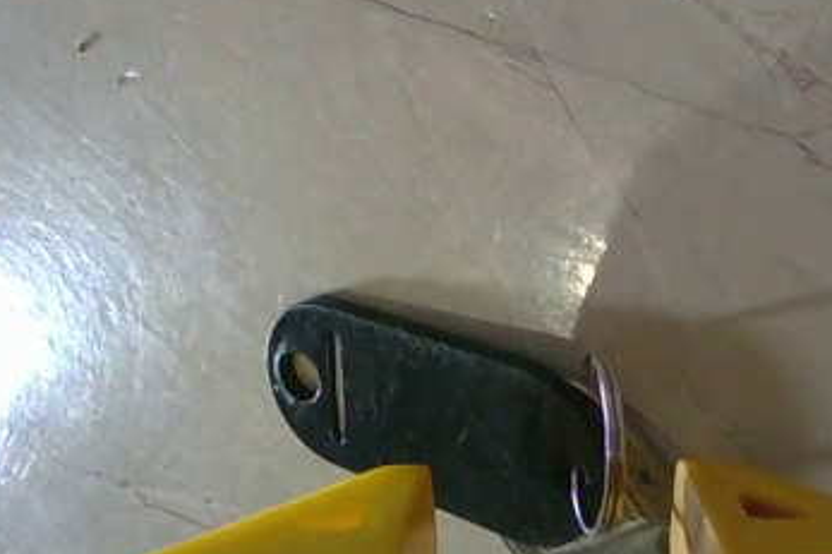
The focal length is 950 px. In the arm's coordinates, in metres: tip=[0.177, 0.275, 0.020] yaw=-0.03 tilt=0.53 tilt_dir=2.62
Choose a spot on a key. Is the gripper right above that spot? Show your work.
Key: at (430, 411)
Going straight down, the gripper lands at: (583, 479)
Offset right in the image ≈ -0.020 m
Offset up in the image ≈ 0.003 m
Image right, in the arm's axes = (cos(yaw), sin(yaw)) = (cos(-0.03), sin(-0.03)) = (1.000, -0.030)
Image up, in the arm's axes = (-sin(yaw), cos(yaw)) = (0.030, 1.000)
Move = offset right * image right + offset up * image up = -0.020 * (1.000, -0.030) + 0.003 * (0.030, 1.000) = (-0.020, 0.004) m
New position = tip + move = (0.177, 0.275) + (-0.020, 0.004) = (0.157, 0.279) m
Distance to move = sqrt((-0.020)^2 + 0.004^2) = 0.02040 m
Lined up (within 0.02 m)? 0.02040 >= 0.02, so no
